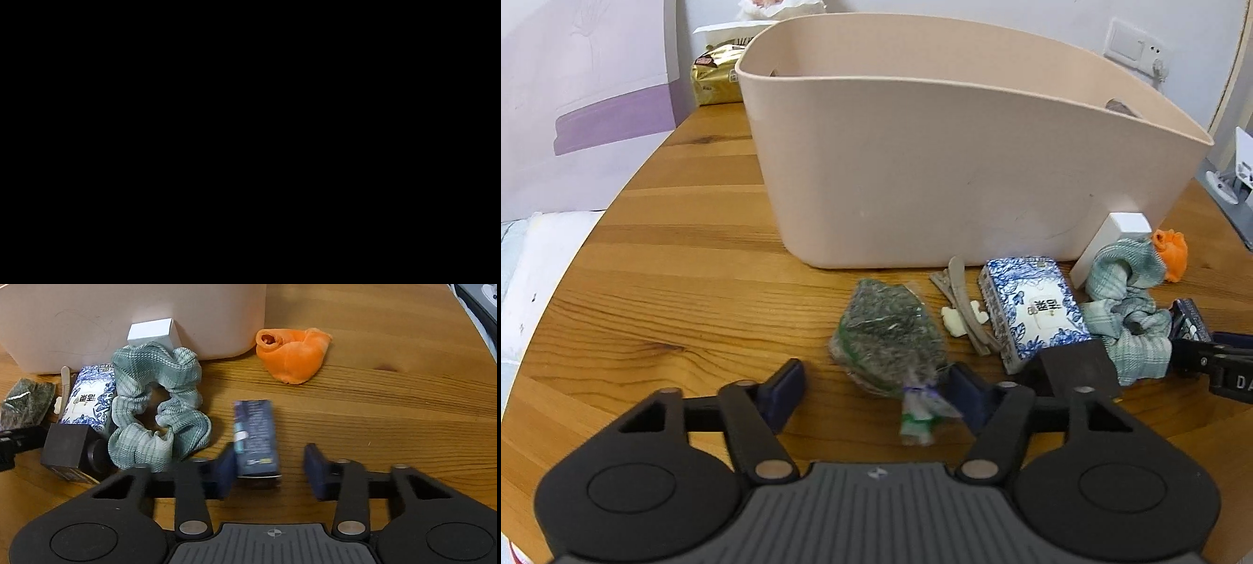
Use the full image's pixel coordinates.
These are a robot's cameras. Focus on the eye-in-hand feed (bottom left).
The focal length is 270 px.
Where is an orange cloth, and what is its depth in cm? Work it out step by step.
Location: (294, 355)
Edges: (257, 357), (325, 356)
Size in the image = √((325 - 257)² + (357 - 356)²) = 68 px
True size ≈ 5.4 cm
Distance = focal length · true size / size in the image = 270 · 5.4 / 68 = 21.4 cm
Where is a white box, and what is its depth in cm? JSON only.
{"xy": [152, 333], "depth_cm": 16.0}
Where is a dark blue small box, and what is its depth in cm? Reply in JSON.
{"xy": [256, 437], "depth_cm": 14.6}
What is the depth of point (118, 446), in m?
0.154
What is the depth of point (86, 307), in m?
0.145
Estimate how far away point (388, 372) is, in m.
0.223
